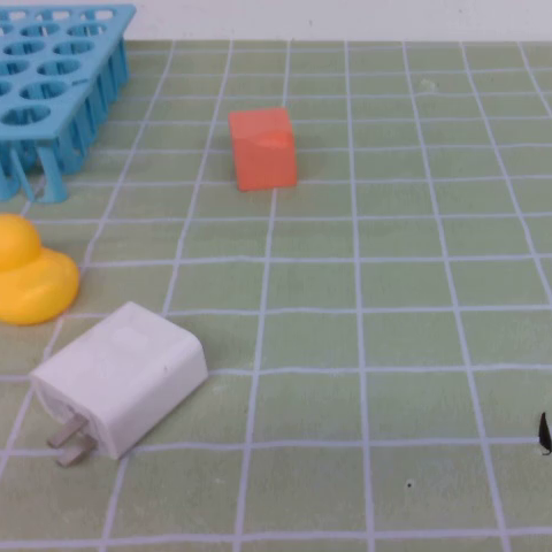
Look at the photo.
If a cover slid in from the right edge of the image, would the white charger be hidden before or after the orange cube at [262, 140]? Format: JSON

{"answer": "after"}

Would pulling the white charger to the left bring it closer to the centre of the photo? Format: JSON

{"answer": "no"}

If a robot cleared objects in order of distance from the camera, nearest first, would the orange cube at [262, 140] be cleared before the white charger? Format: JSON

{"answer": "no"}

